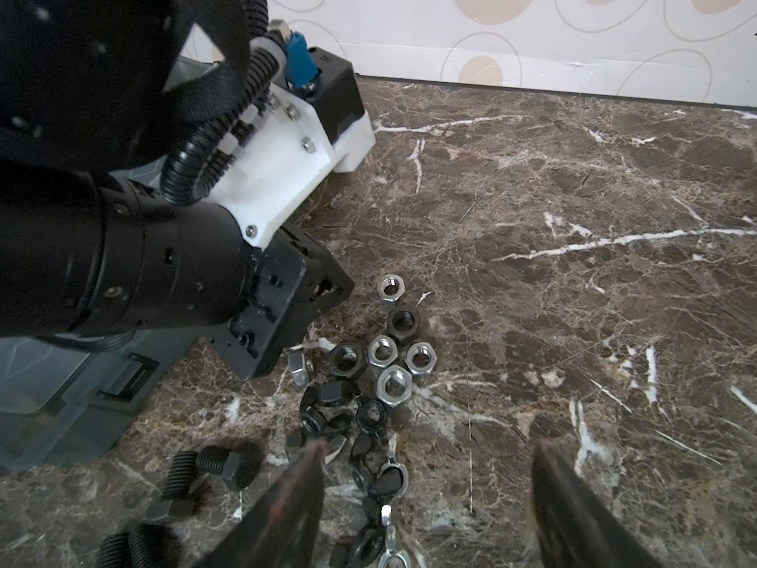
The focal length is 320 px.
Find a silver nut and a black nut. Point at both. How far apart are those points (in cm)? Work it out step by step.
Silver nut: pixel (419, 356), depth ≈ 23.3 cm
Black nut: pixel (404, 320), depth ≈ 24.5 cm
Difference in the image plane ≈ 2.6 cm
Depth difference = 24.5 - 23.3 = 1.2 cm
Total distance = sqrt(difference in the image plane^2 + depth difference^2) = sqrt(2.6^2 + 1.2^2) = 2.9 cm
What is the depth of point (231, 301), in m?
0.15
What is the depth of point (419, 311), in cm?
25.1
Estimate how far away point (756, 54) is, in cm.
35.0
